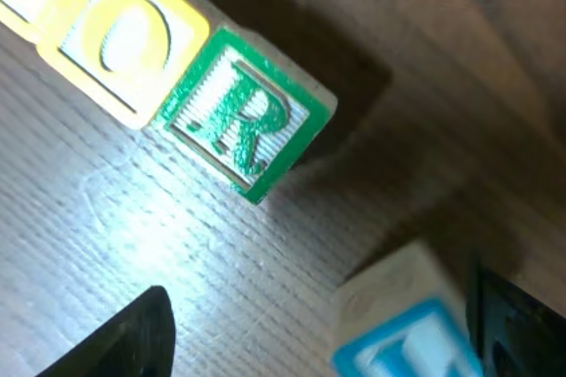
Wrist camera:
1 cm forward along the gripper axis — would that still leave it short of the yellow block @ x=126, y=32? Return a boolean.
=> true
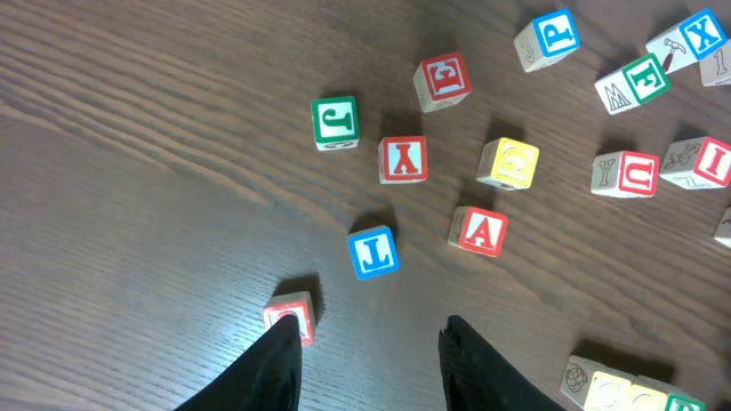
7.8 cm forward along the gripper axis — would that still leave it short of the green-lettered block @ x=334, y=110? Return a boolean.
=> true
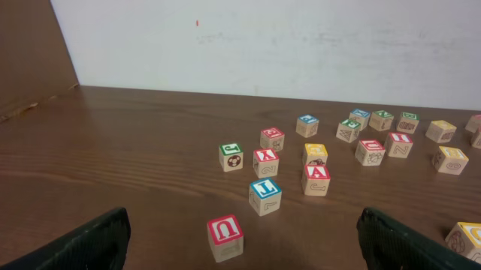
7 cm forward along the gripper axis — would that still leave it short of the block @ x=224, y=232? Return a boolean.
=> true
